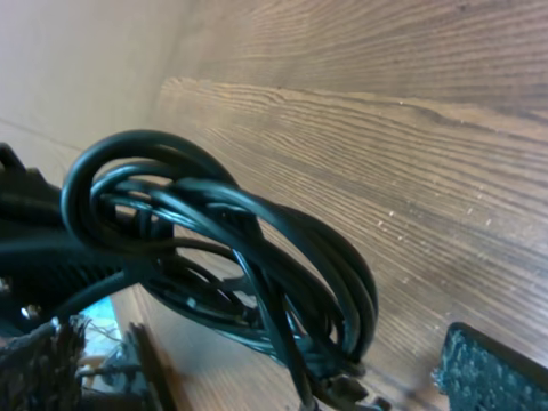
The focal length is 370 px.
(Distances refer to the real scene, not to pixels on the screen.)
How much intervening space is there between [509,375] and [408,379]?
16.8cm

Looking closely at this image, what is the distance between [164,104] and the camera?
75.9 centimetres

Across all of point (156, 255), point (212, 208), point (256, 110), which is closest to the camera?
point (212, 208)

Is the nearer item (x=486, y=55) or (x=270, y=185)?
(x=486, y=55)

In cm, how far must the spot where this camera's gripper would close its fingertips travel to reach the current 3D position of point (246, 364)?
26.4

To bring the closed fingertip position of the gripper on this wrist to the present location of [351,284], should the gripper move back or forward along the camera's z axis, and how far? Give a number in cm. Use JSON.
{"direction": "forward", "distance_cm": 2.7}

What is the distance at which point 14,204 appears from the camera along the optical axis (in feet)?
0.498

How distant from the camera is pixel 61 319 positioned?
16.5 centimetres

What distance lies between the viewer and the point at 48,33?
0.685m

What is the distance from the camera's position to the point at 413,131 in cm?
26.9

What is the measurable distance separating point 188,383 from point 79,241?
314mm

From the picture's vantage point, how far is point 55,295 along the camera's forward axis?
16.1 cm

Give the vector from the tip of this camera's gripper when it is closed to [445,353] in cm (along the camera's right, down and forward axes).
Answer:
(4.7, 0.4, 0.1)

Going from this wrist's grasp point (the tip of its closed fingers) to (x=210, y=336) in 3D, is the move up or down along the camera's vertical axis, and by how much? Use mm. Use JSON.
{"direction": "down", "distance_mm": 104}

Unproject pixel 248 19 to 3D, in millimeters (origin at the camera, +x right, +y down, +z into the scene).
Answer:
(-39, -282, 558)

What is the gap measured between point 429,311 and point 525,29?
0.598ft

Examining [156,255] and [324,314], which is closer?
[324,314]

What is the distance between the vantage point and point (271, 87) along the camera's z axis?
0.445 m

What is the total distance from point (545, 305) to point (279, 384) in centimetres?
19.7

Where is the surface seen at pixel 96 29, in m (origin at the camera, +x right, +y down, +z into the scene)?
(-0.355, -0.353, 0.725)

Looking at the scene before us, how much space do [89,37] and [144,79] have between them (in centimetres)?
12.9

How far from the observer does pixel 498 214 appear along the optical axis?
209 millimetres

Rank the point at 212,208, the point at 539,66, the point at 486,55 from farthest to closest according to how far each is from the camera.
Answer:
1. the point at 486,55
2. the point at 539,66
3. the point at 212,208

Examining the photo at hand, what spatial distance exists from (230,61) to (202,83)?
0.085m

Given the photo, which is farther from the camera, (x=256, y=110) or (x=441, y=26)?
(x=256, y=110)

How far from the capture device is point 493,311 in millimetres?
197

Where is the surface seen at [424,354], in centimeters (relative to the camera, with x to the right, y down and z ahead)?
(8.8, 8.7, 21.8)
